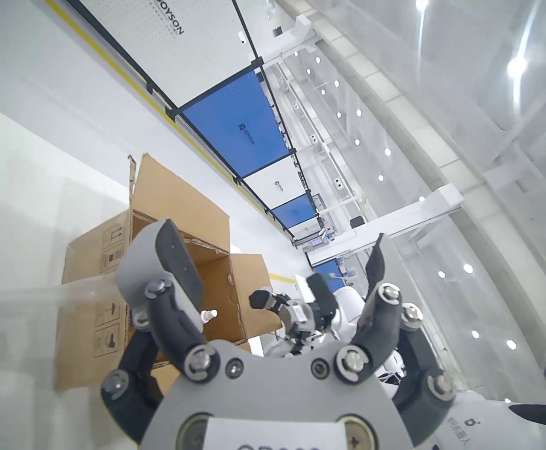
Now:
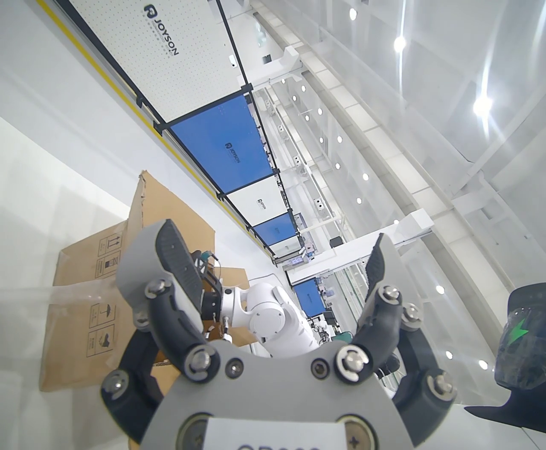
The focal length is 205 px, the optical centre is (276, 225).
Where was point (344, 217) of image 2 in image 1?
[364, 196]
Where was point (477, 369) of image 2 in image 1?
[505, 348]
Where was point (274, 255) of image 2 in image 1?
[293, 237]
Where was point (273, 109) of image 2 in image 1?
[286, 86]
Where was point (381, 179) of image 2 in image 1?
[406, 153]
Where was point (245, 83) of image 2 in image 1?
[255, 58]
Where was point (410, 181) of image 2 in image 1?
[437, 154]
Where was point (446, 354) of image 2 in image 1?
[472, 334]
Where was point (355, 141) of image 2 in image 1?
[376, 113]
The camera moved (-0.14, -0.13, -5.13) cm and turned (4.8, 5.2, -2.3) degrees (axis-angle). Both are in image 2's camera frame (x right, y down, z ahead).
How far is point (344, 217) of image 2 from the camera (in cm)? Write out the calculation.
In image 1: (364, 196)
Lens distortion: small
With the camera's turn undone = (364, 196) rotated by (-4.8, -5.2, 2.3) degrees = (343, 217)
Shift in x = 343 - 344 = -1 px, too small to triangulate
Depth: about 770.7 cm
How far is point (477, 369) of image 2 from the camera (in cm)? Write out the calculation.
In image 1: (505, 348)
Lens distortion: too large to triangulate
Depth: about 454.2 cm
